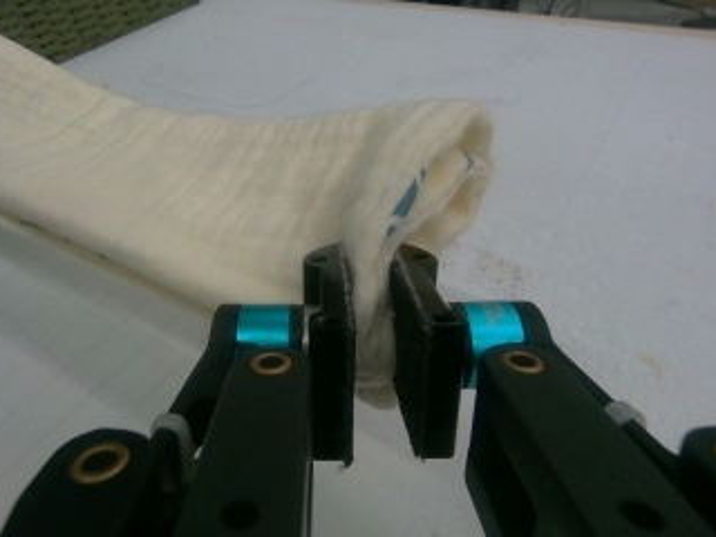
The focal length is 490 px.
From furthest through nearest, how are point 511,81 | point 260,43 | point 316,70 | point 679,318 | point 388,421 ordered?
point 260,43 → point 316,70 → point 511,81 → point 679,318 → point 388,421

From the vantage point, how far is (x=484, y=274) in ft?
0.698

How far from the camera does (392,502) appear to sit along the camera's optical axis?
14.7 cm

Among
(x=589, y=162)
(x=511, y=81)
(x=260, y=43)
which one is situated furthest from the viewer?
(x=260, y=43)

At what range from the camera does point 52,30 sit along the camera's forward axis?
0.424 metres

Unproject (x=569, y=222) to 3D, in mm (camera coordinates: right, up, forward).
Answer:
(97, 21, 233)

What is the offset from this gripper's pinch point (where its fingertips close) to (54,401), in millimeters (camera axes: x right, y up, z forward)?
(-114, -45, 62)

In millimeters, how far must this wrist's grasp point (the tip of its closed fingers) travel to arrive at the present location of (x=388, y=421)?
71

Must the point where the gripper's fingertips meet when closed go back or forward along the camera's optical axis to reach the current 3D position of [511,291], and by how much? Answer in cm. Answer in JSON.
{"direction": "forward", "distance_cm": 9.2}

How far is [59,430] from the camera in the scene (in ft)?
0.547

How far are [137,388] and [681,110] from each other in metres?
0.328

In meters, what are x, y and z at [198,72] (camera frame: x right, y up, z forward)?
(-0.134, 0.163, 0.394)

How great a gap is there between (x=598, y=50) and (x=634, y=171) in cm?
15.7

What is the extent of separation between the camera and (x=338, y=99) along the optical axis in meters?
0.338

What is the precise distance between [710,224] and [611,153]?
0.211 ft

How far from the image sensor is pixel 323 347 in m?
0.073

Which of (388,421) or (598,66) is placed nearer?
(388,421)

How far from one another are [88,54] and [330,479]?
477 millimetres

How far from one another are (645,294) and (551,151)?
0.106 m

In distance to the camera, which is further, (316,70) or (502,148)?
(316,70)

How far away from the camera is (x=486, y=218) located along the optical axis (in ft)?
0.784

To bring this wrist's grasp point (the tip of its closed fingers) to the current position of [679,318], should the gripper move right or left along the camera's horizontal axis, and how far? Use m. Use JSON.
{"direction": "right", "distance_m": 0.120}

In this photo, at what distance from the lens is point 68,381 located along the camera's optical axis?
18.1cm

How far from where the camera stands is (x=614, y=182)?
0.253m

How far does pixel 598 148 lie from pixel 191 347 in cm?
23.6

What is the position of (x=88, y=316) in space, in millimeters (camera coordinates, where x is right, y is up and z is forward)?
(-120, -21, 206)

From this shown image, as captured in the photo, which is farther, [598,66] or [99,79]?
[99,79]
